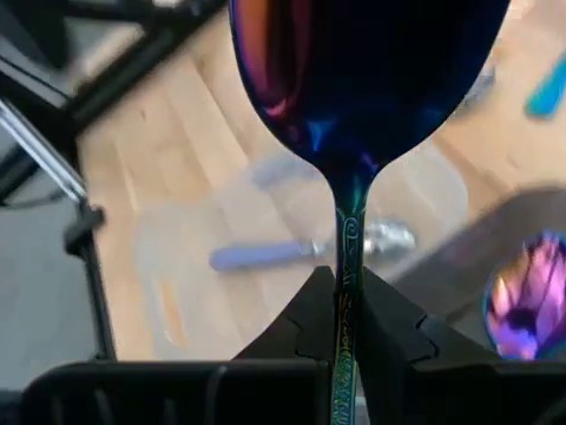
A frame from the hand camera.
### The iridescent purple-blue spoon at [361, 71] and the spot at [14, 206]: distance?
0.614m

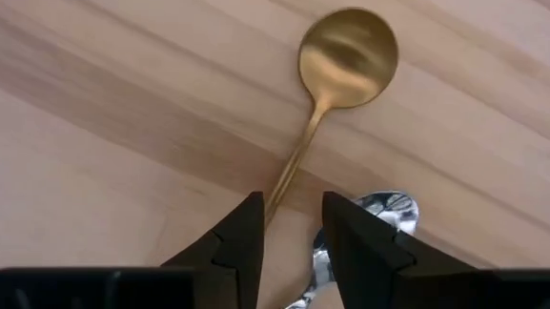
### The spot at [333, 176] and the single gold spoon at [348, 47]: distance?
0.056m

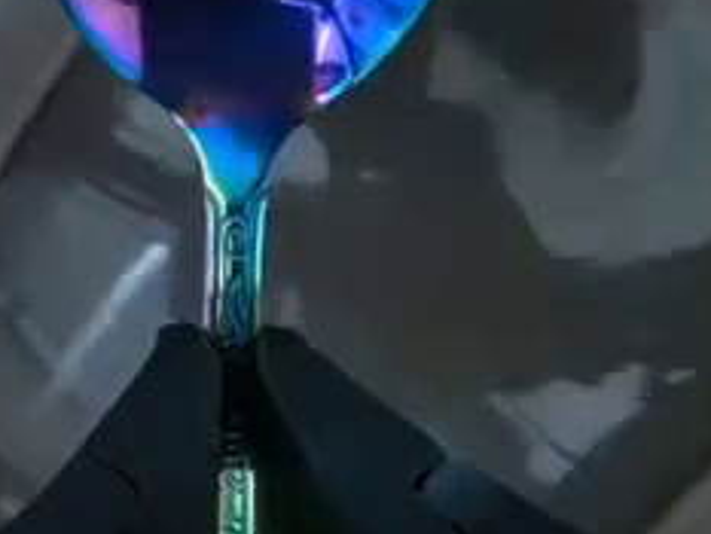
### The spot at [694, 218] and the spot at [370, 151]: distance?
0.047m

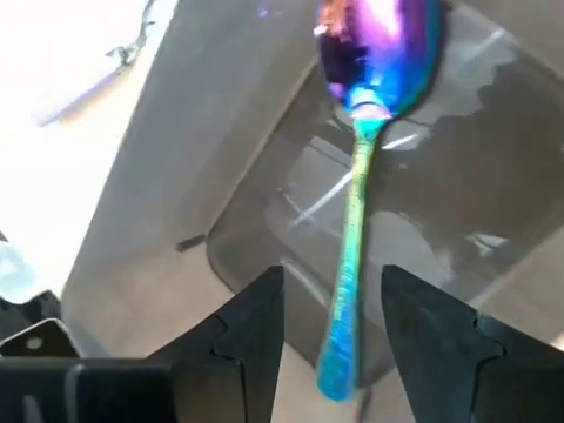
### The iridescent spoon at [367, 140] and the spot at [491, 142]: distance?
0.047m

